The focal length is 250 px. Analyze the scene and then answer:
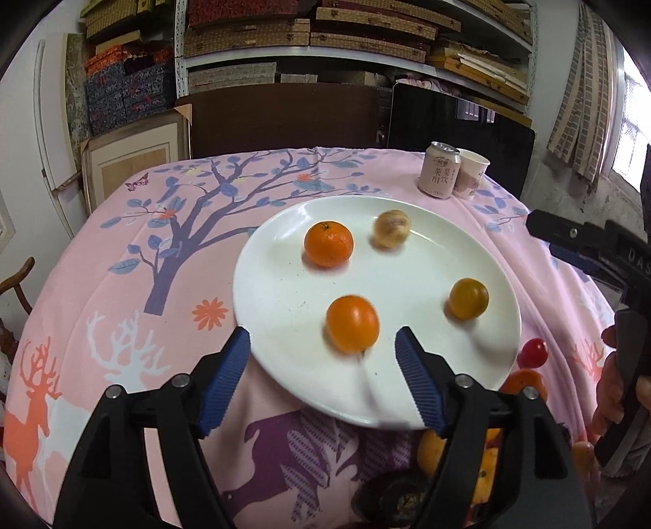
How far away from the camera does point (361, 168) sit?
1.447ft

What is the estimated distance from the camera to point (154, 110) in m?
0.81

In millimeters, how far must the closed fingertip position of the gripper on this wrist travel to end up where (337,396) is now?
47

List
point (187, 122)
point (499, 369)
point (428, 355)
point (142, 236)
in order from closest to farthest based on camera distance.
point (428, 355), point (499, 369), point (142, 236), point (187, 122)

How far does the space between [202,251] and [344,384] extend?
0.20 m

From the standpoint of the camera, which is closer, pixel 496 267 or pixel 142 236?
pixel 496 267

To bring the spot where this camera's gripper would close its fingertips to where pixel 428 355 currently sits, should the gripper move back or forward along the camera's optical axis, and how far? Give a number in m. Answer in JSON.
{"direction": "back", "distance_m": 0.043}

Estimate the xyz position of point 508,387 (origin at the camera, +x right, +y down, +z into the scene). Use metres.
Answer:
(0.137, 0.087, 0.129)

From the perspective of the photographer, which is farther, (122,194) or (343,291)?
(122,194)

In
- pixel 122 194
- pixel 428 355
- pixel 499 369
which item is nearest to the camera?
pixel 428 355

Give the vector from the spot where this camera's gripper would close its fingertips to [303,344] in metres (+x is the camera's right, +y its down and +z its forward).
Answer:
(-0.013, 0.021, 0.047)

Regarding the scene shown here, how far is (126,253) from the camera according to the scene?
0.24m

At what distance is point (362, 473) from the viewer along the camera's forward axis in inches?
4.63

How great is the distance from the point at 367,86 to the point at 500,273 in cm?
103.9

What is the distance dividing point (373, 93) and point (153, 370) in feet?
3.88

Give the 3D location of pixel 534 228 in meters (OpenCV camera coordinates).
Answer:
(0.138, -0.026, 0.117)

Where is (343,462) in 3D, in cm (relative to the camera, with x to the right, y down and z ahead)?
(1.4, 12.3, 12.4)

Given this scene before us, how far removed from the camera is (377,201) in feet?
0.96

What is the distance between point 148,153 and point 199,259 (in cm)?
98.7

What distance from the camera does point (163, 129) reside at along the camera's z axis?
2.585 feet

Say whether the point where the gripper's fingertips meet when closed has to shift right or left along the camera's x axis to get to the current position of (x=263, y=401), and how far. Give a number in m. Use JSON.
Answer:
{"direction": "left", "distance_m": 0.039}

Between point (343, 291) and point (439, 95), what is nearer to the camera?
point (343, 291)

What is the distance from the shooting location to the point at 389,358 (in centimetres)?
17.2

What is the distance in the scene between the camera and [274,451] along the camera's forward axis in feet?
0.41

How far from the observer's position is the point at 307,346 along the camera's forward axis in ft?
0.58

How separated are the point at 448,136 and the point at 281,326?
46.49 inches

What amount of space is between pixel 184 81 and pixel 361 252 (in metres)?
1.13
